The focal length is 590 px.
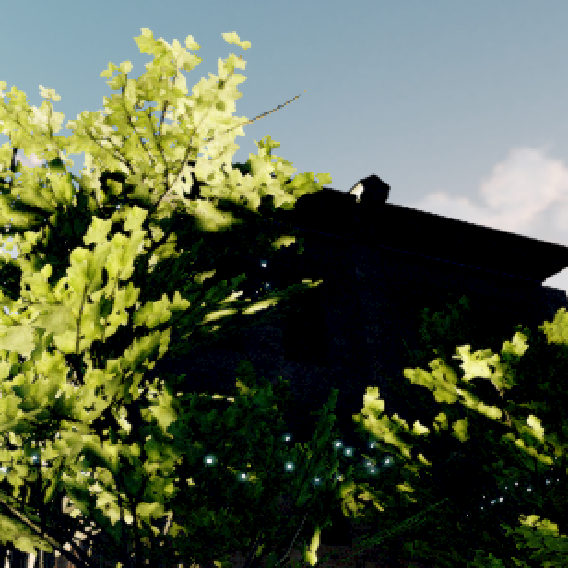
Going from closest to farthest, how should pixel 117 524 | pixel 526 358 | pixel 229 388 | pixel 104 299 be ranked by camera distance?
pixel 104 299
pixel 117 524
pixel 526 358
pixel 229 388

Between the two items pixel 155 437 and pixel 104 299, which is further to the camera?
pixel 155 437

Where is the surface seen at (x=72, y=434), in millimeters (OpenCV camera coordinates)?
(-1248, 863, 3339)

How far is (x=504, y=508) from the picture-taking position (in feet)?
33.5

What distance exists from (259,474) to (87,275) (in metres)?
3.77

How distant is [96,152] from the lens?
4.65 meters

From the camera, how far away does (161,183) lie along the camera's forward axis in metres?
4.79

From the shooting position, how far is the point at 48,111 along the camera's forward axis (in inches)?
175

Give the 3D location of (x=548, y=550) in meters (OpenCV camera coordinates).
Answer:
(2.62, 2.73, 7.22)

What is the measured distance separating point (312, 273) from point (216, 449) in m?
8.52

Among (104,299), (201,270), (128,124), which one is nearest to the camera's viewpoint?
(104,299)

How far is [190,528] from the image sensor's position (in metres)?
4.11

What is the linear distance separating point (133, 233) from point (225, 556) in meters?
3.86

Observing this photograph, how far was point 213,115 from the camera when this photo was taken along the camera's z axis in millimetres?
4390

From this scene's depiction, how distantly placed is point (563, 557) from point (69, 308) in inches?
251

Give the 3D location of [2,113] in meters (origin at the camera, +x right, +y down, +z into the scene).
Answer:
(-2.37, -1.44, 4.48)

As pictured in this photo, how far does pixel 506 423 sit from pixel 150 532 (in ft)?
18.2

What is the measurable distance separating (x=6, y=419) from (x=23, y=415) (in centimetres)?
9

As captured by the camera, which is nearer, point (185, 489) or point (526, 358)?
point (185, 489)

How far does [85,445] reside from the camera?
359 centimetres

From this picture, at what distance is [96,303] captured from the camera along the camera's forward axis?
3062 millimetres

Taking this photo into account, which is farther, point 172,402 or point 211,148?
point 211,148

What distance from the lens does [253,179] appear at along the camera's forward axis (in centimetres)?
471
